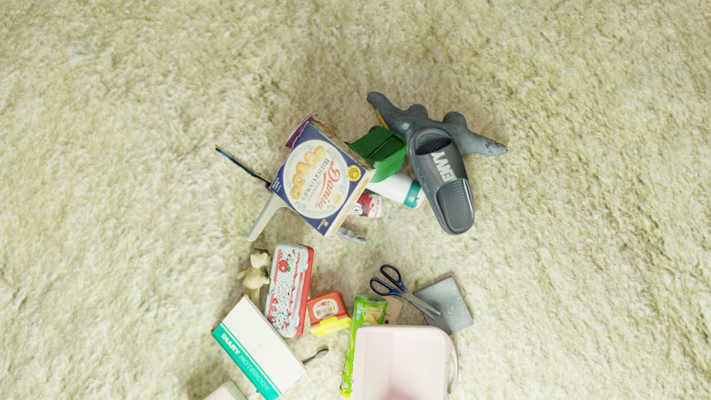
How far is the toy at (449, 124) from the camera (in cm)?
118.3
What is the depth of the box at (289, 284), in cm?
111.4
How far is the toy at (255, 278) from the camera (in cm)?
115.9
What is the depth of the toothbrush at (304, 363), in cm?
114.2
